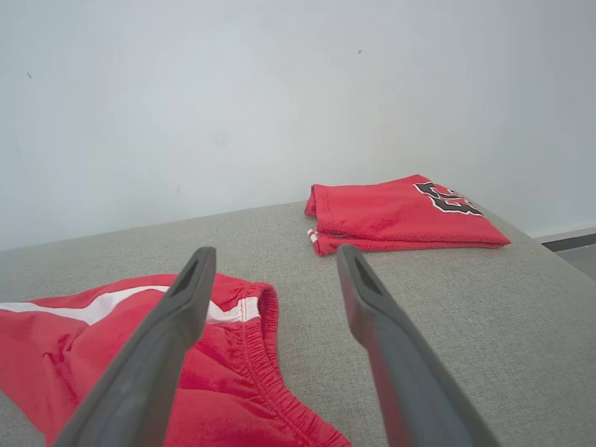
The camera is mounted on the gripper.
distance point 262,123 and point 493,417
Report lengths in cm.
54.8 cm
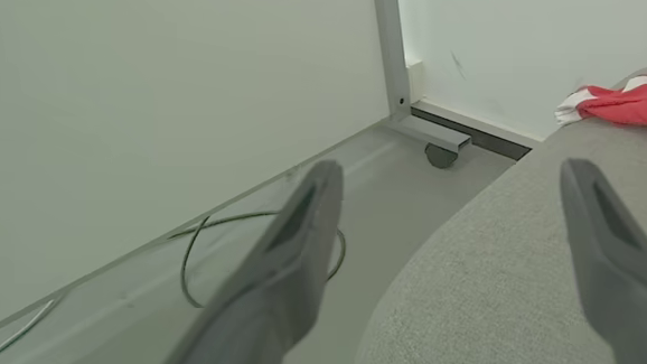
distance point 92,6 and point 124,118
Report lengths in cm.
15.0 cm
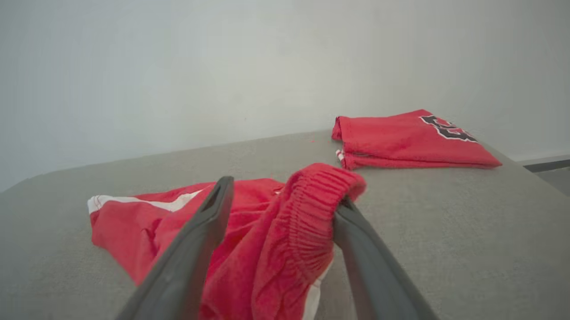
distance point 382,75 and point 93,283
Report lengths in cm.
67.4 cm
